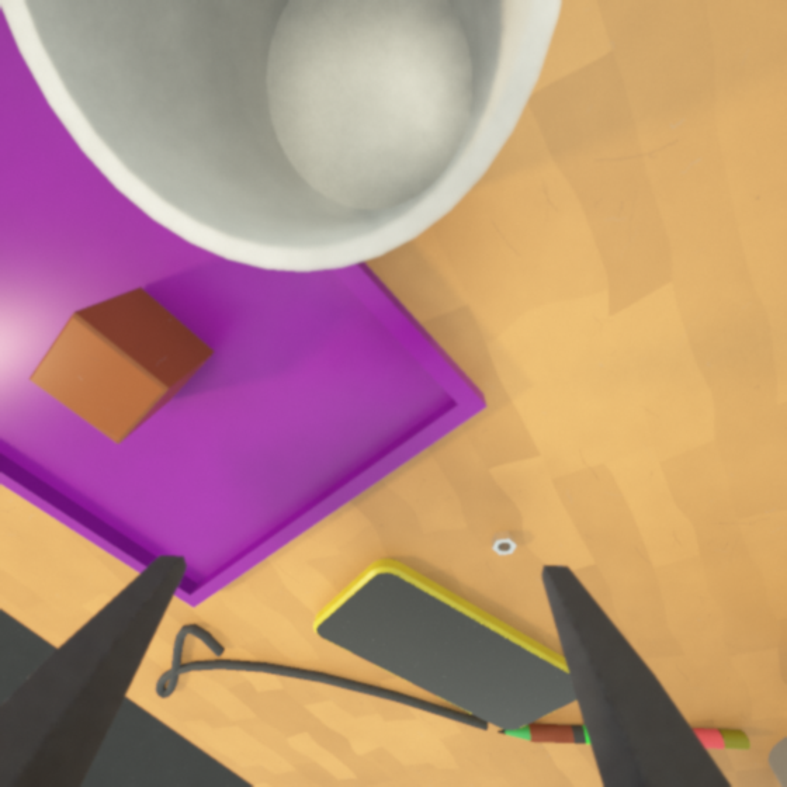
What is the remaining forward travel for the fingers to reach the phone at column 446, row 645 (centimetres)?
5.9 centimetres
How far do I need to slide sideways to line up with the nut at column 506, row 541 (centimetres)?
right 6.0 centimetres
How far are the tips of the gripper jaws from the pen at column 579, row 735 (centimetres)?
25.4 centimetres
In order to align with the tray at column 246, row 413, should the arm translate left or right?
left
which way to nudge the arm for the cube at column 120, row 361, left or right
left
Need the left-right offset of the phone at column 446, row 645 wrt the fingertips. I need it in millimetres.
right 37 millimetres
